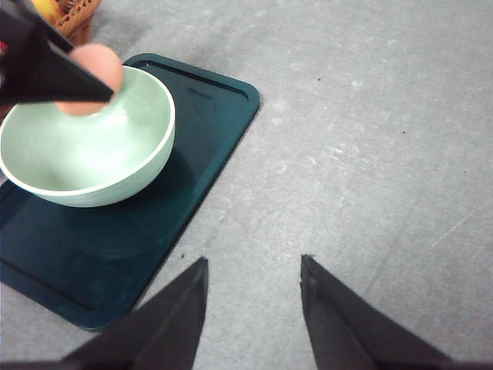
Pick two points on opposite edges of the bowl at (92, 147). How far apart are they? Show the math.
Real span ≈ 12.4 cm
Edge pixels: (6, 175), (174, 114)
Span in pixels = √((174 - 6)² + (175 - 114)²) = 179 px
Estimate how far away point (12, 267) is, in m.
0.270
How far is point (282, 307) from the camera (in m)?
0.255
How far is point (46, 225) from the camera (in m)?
0.289
